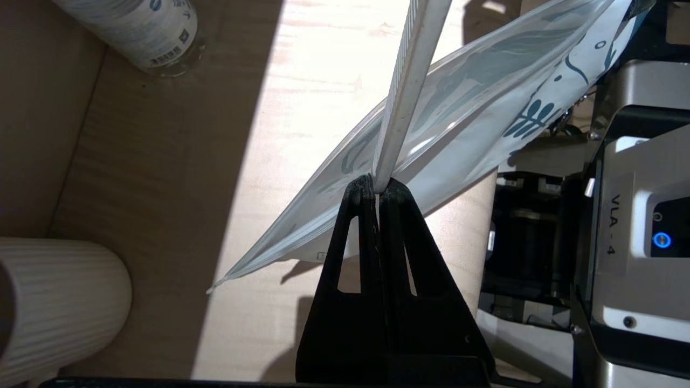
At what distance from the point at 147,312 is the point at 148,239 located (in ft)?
0.189

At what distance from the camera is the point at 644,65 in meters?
0.360

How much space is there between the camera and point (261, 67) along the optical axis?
310 mm

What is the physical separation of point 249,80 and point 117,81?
119 millimetres

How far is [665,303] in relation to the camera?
10.61 inches

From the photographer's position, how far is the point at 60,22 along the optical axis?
26.9 cm

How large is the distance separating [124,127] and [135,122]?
0.010 m

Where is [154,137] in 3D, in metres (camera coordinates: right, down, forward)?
(-0.164, -0.053, 0.299)

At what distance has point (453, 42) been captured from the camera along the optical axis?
28.9cm

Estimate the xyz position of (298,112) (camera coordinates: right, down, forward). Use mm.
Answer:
(-41, -74, 299)

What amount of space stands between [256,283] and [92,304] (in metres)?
0.109

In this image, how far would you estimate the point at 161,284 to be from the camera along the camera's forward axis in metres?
0.278

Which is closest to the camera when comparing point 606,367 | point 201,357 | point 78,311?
point 78,311

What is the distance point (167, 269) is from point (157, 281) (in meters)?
0.012

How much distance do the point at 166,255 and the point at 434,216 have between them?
0.705 feet

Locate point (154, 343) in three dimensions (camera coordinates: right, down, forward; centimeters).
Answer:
(-15.0, 11.3, 27.3)

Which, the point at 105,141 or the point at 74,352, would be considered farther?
the point at 105,141

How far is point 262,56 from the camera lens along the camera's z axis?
31.2cm

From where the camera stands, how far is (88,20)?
0.754ft

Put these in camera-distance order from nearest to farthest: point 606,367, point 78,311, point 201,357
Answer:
point 78,311 → point 201,357 → point 606,367

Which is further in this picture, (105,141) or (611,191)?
(611,191)

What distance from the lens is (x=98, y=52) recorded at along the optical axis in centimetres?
30.7

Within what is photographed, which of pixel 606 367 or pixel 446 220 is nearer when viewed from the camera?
pixel 446 220
